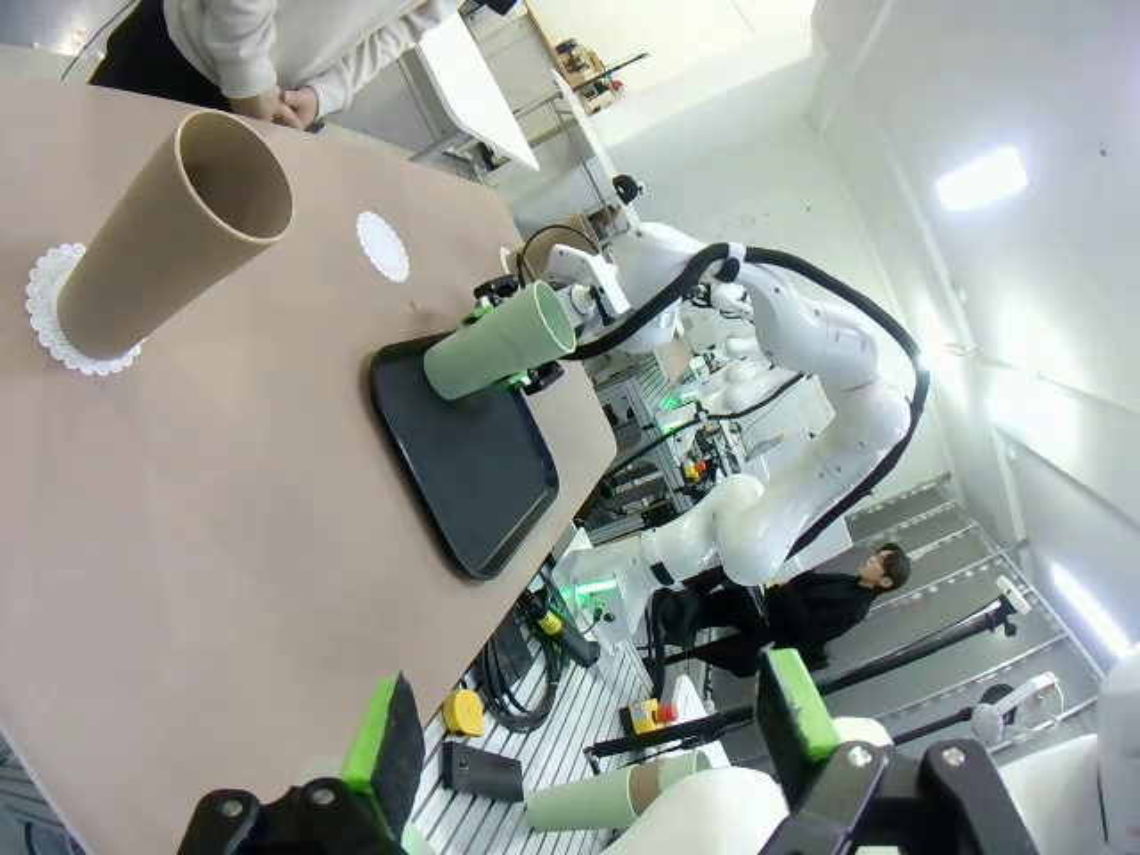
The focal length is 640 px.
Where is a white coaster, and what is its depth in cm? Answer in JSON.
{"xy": [382, 244], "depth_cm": 72.8}
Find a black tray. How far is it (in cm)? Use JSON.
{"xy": [472, 453], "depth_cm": 74.0}
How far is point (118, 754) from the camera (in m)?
0.250
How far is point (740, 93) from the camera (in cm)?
375.4
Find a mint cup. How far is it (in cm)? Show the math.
Position in the image: (524, 333)
Edges: (435, 387), (563, 310)
Apparent size = √((563 - 435)² + (387 - 310)²) = 149 px
Physical size ≈ 16.5 cm
Depth = focal length × physical size / apparent size = 640 × 16.5 / 149 = 70.9 cm
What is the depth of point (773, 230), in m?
4.932
